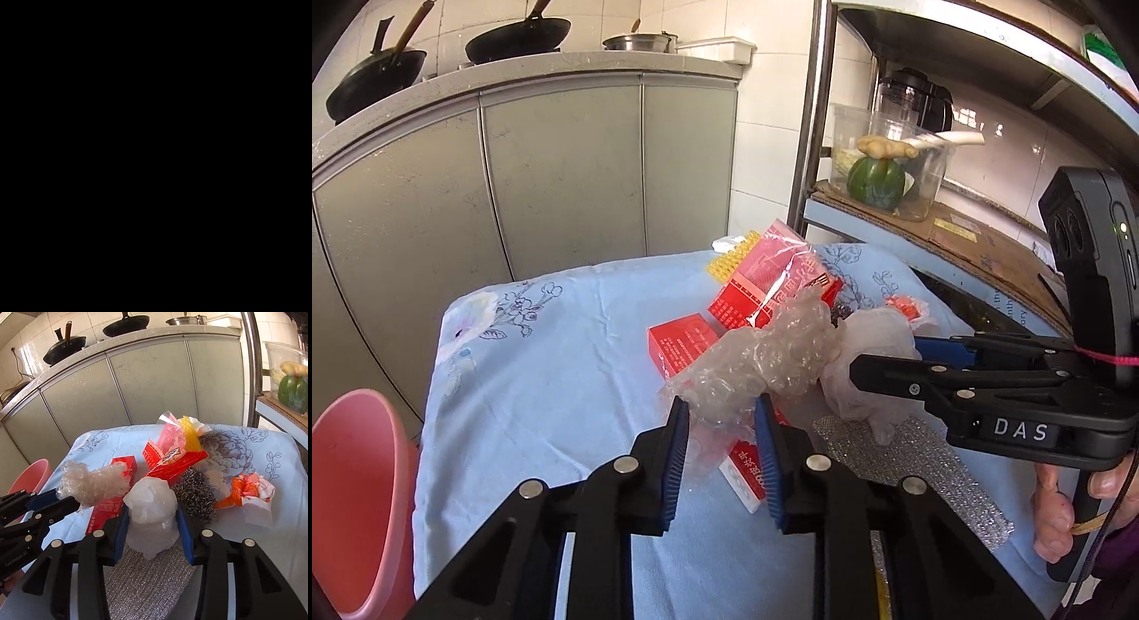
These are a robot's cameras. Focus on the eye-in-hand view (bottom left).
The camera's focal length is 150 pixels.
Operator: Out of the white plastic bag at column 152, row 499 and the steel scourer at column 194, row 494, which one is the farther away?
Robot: the steel scourer
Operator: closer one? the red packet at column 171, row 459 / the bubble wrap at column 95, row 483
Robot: the bubble wrap
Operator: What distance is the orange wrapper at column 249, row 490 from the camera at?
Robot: 0.127 m
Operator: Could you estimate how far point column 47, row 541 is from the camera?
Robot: 0.172 m
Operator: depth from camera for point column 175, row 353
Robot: 0.566 m
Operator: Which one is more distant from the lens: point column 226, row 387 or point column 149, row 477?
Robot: point column 226, row 387
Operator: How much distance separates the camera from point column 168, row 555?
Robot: 0.125 m
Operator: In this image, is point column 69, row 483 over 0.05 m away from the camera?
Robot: yes
